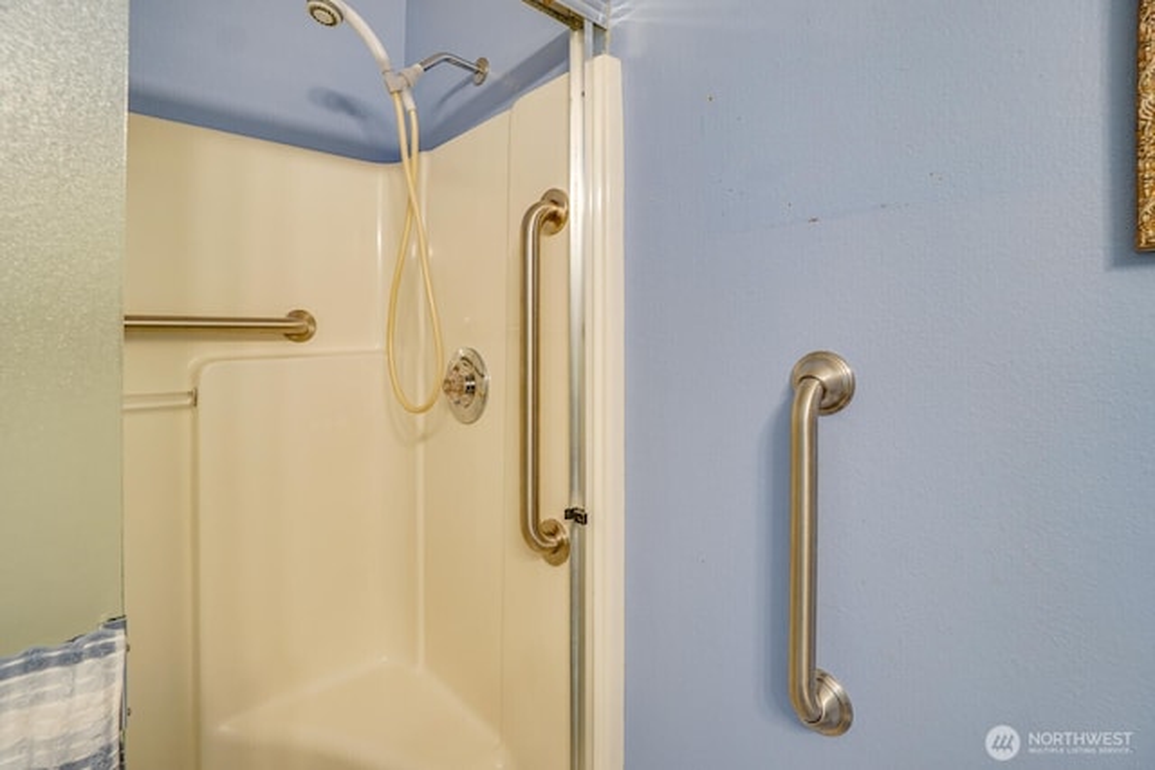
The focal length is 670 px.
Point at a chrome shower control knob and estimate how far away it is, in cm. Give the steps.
Location: (466, 385)
Edge pixels: (466, 348), (466, 422)
Apparent size = 422 - 348 = 74 px
True size ≈ 15.6 cm
Distance from the camera = focal length · true size / apparent size = 670 · 15.6 / 74 = 141.2 cm
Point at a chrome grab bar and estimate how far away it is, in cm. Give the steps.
Location: (805, 677)
Edge pixels: (813, 727), (816, 352)
Apparent size = √((816 - 813)² + (727 - 352)²) = 375 px
True size ≈ 45.1 cm
Distance from the camera = focal length · true size / apparent size = 670 · 45.1 / 375 = 80.6 cm
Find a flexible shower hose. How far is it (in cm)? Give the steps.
Location: (421, 258)
Edge pixels: (396, 92), (417, 413)
Apparent size = √((417 - 396)² + (413 - 92)²) = 322 px
True size ≈ 74.6 cm
Distance from the camera = focal length · true size / apparent size = 670 · 74.6 / 322 = 155.2 cm
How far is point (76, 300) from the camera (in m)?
0.63
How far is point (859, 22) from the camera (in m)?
0.82
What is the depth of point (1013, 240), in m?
0.72
